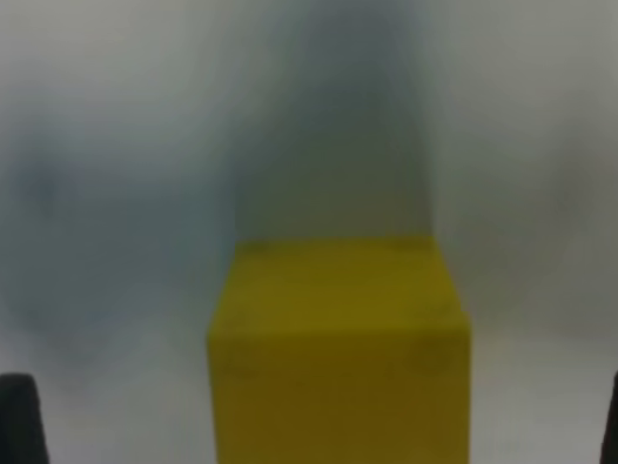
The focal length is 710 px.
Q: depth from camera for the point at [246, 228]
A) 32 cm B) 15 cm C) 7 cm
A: B) 15 cm
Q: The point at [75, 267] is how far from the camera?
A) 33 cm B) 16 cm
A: B) 16 cm
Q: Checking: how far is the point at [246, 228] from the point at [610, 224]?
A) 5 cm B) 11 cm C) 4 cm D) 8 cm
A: D) 8 cm
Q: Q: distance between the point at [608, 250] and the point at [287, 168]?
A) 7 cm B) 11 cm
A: A) 7 cm
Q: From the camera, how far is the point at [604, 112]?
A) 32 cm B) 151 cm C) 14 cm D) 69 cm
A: C) 14 cm
